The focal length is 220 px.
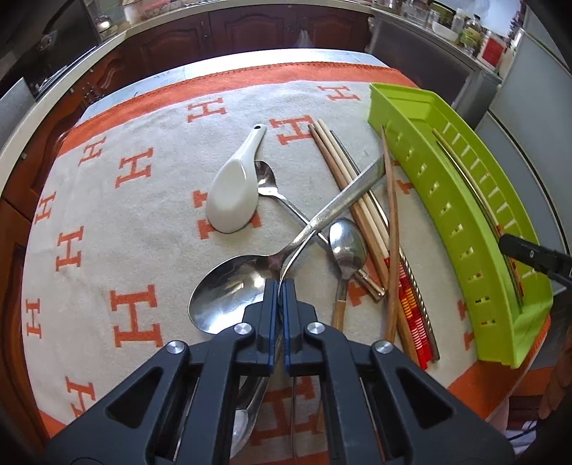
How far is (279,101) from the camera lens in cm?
23.5

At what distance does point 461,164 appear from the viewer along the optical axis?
0.631 feet

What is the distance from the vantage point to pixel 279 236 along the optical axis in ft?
0.508

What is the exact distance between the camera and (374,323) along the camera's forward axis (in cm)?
12.6

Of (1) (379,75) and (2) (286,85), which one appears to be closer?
(2) (286,85)

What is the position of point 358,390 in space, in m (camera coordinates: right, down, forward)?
(0.022, 0.047, 0.046)

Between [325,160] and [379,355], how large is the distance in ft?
0.542

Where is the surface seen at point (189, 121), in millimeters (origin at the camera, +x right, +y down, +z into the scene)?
(-104, -118, 218)

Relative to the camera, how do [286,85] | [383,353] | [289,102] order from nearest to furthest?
[383,353] → [289,102] → [286,85]

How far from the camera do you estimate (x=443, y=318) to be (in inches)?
4.86

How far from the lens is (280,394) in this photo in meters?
0.105

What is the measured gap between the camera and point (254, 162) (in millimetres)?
172

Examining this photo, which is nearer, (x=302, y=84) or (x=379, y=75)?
(x=302, y=84)

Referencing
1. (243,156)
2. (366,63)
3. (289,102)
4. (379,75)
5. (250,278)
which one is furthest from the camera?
(366,63)

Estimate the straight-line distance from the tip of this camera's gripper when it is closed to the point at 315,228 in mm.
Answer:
47

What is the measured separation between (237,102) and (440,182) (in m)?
0.234

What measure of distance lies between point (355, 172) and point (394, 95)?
128 millimetres

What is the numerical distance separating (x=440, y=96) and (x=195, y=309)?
2.847 feet

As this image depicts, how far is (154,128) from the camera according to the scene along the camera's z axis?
216 mm

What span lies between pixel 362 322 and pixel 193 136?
22.8 centimetres

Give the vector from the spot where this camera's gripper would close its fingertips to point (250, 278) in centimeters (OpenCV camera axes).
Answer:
(-1.8, -0.2, 0.1)

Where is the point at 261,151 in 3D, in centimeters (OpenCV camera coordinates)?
(-1.7, -6.7, 19.3)

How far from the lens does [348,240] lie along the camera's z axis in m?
0.146

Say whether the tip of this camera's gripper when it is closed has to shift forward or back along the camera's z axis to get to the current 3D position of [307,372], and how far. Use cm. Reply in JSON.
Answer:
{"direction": "back", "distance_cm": 6.4}

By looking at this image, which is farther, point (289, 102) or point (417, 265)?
point (289, 102)

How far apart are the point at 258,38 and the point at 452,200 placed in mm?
979

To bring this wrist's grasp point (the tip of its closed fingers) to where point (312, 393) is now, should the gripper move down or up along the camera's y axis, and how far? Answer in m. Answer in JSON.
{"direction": "down", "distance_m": 0.070}
